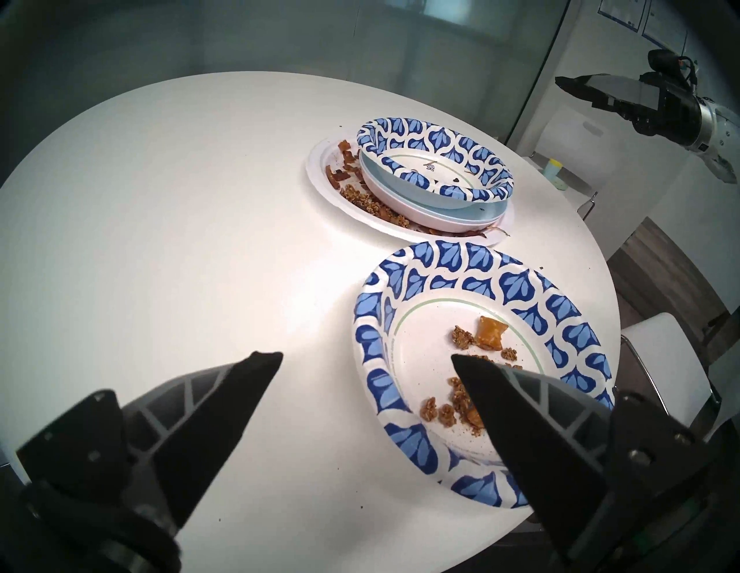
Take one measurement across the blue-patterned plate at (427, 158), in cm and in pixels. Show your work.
Physical size: about 16.9 cm
Edges: (357, 139), (512, 191)
Size in pixels = sqrt((512 - 357)^2 + (191 - 139)^2) = 163 px
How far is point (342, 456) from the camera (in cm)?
14.7
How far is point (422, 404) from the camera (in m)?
0.172
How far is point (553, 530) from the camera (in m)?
0.051
